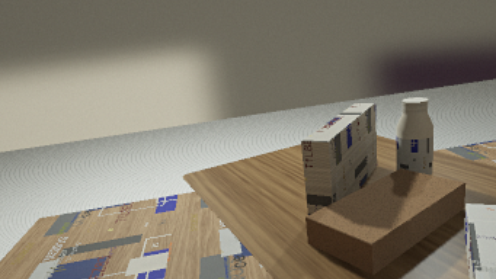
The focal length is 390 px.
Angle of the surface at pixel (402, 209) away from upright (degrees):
90 degrees
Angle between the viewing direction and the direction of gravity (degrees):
75 degrees
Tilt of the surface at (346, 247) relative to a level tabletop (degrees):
90 degrees
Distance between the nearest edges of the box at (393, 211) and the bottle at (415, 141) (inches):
0.6 inches
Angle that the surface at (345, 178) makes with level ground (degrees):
90 degrees
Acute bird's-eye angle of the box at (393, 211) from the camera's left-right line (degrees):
36 degrees
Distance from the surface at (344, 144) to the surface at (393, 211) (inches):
4.0 inches
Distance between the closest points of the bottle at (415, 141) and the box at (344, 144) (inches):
1.5 inches
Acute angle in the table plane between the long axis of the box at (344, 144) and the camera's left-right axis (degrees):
58 degrees
